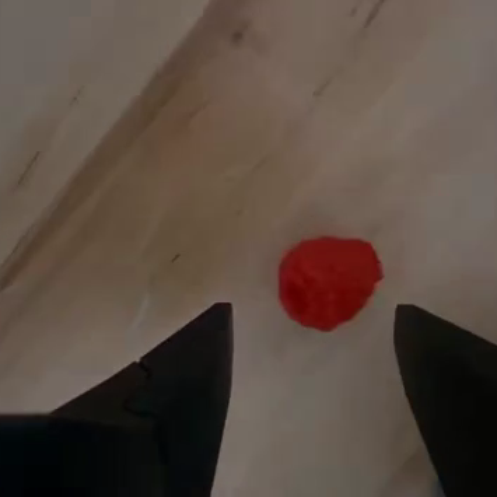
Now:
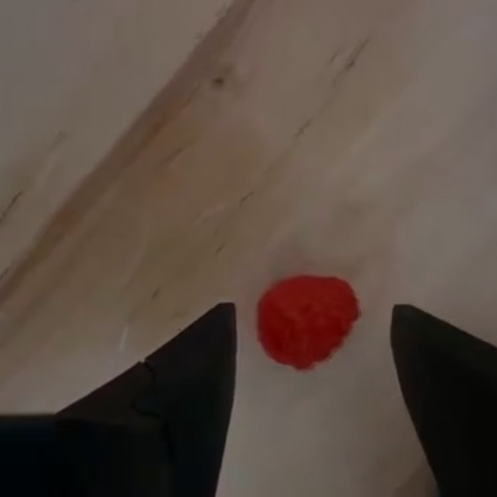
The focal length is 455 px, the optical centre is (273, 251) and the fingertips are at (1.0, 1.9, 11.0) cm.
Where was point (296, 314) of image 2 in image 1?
[318, 275]
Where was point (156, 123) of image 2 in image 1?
[173, 81]
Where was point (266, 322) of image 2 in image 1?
[288, 284]
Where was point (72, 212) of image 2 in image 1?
[91, 173]
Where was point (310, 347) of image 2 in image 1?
[331, 309]
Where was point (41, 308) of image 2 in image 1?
[61, 275]
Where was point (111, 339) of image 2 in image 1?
[131, 306]
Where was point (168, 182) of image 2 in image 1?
[187, 143]
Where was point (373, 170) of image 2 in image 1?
[394, 130]
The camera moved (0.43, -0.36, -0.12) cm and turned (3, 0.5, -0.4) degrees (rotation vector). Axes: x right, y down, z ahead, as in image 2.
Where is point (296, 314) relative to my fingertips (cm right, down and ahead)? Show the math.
Same point in image 1: (318, 275)
Lens distortion: small
With the camera's turn undone = (318, 275) rotated by (-3, -0.5, 0.4) degrees = (314, 299)
Parallax in x = 314 - 296 = 18 px
Pixels from centre = 314 - 273 = 41 px
Depth = (focal length · move right - pixels from centre · move ahead) / parallax = (455 · 0.43 - 41 · (-0.12)) / 18 = (195.65 - (-4.92)) / 18 = 200.57 / 18 = 11.1 cm
Right of the camera = (x - centre x) · depth / focal length = (296 - 273) · 11.1 / 455 = 0.6 cm
Down from the camera = (y - centre y) · depth / focal length = (314 - 251) · 11.1 / 455 = 1.5 cm
From the fingertips = (right, down, depth) - fingertips = (0.6, 1.5, 11.1) - (1.0, 1.9, 11.0) = (-0.4, -0.4, 0.1) cm
Would closing now pinch that exact spot? yes
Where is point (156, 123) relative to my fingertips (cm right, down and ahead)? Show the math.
Same point in image 1: (173, 81)
Lens distortion: small
With the camera's turn undone = (173, 81) rotated by (-3, -0.5, 0.4) degrees = (172, 107)
Parallax in x = 172 - 156 = 16 px
Pixels from centre = 172 - 273 = -101 px
Depth = (focal length · move right - pixels from centre · move ahead) / parallax = (455 · 0.43 - (-101) · (-0.12)) / 16 = (195.65 - 12.12) / 16 = 183.53 / 16 = 11.5 cm
Right of the camera = (x - centre x) · depth / focal length = (156 - 273) · 11.5 / 455 = -3.0 cm
Down from the camera = (y - centre y) · depth / focal length = (123 - 251) · 11.5 / 455 = -3.2 cm
From the fingertips = (right, down, depth) - fingertips = (-3.0, -3.2, 11.5) - (1.0, 1.9, 11.0) = (-4.0, -5.1, 0.5) cm
Would closing now pinch that exact spot? no
